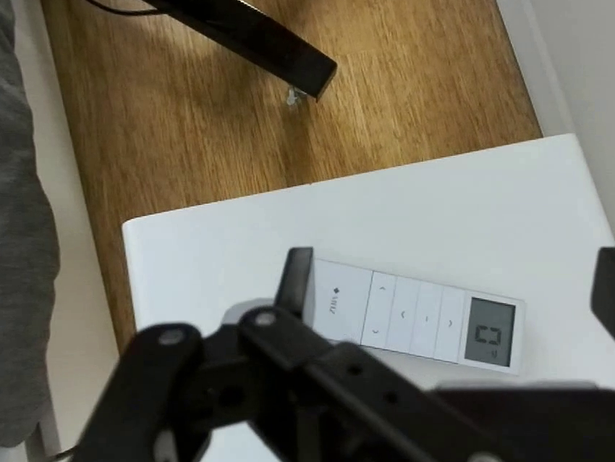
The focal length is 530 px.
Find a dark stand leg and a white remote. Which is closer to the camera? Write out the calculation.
Dark stand leg: pixel (264, 43), depth ≈ 87.7 cm
White remote: pixel (425, 318), depth ≈ 31.3 cm
Comparison: 31.3 < 87.7
Answer: white remote
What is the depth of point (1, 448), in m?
0.505
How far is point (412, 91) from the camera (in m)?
1.040
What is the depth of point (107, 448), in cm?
8.0
